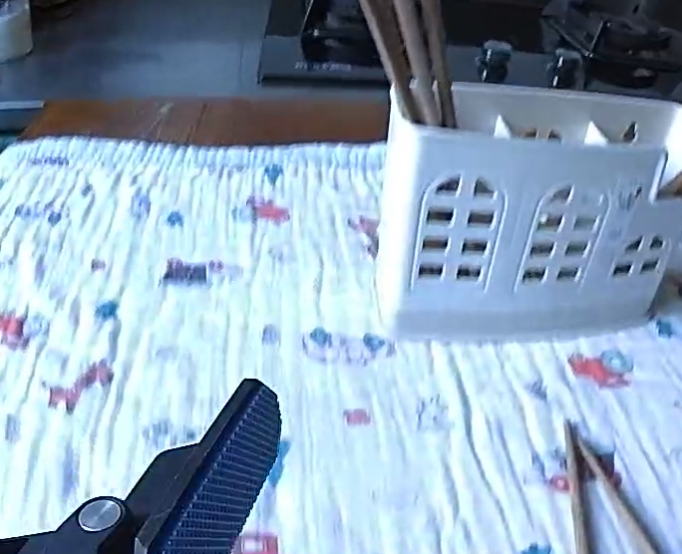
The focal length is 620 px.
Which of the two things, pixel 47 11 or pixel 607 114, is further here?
pixel 47 11

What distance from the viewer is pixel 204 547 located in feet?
0.289

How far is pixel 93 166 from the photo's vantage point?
19.89 inches

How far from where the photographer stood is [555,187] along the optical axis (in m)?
0.303

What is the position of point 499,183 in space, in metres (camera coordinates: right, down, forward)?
(0.080, -0.047, 0.302)

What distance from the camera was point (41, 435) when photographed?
0.300m

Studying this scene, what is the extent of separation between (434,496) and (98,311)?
0.236 metres

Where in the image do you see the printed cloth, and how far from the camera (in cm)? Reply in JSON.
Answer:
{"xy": [105, 378], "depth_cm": 33.9}

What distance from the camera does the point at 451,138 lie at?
0.285m

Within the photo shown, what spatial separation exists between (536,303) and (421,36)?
185mm

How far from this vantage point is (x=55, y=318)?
14.62 inches

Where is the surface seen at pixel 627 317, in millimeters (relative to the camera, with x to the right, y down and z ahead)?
(192, 30, 383)

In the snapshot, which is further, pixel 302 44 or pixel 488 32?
pixel 488 32

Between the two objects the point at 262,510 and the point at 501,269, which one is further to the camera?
the point at 501,269

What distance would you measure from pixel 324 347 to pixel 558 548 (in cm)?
17.6

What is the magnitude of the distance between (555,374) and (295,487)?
17.0 centimetres

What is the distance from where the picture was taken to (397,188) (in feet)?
1.042

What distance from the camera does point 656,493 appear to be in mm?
282
